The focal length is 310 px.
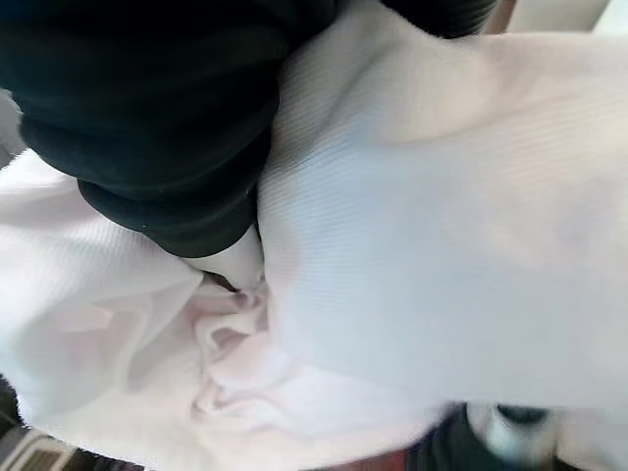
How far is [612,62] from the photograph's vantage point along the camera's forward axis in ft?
0.206

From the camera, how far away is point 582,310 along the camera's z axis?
76 millimetres

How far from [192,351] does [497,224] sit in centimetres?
10.6

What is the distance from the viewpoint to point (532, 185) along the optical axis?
6.9 cm

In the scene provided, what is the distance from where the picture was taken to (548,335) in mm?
81

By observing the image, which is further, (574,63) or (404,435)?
(404,435)

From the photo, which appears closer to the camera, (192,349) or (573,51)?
(573,51)

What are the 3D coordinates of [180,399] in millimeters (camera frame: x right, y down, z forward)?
(-47, 58, 119)

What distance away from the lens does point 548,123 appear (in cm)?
6.7

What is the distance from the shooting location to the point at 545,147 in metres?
0.067

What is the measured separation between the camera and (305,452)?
0.126 meters

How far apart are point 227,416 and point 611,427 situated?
156 mm

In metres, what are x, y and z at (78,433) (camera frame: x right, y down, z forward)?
(-0.074, 0.061, 0.101)

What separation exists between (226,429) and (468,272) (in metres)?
0.109

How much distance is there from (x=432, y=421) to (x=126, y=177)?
13.8 centimetres

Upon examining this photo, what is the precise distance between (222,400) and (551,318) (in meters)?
0.111

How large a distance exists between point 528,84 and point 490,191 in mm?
24

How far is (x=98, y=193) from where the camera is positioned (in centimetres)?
6.4

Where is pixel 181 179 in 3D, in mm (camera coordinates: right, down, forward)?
(-24, -13, 61)

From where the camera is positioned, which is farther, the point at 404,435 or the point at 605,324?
the point at 404,435

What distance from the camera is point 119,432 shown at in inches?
4.34
